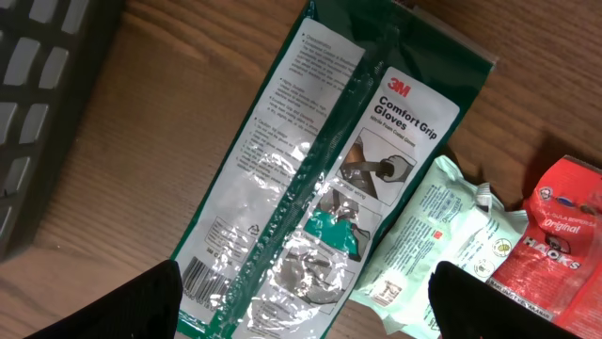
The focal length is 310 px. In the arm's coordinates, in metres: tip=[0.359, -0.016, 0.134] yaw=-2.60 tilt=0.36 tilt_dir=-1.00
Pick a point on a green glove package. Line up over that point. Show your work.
Green glove package: pixel (371, 88)
Going straight down, the gripper lands at: (303, 199)
Gap right in the picture ≈ 0.046 m
Gap up in the picture ≈ 0.078 m
Picture right, in the arm's axes = (cos(yaw), sin(yaw)) = (cos(-2.60), sin(-2.60)) = (-0.857, -0.516)
Picture up, in the arm's axes = (-sin(yaw), cos(yaw)) = (0.516, -0.857)
Move = gap right × picture right + gap up × picture up = 0.046 × (-0.857, -0.516) + 0.078 × (0.516, -0.857) = (0.001, -0.091) m
Target = tip + move = (0.359, -0.016) + (0.001, -0.091) = (0.360, -0.107) m
Length of the move = √(0.001² + (-0.091)²) = 0.091 m
Lined up already (within 0.02 m)? 0.091 ≥ 0.02, so no
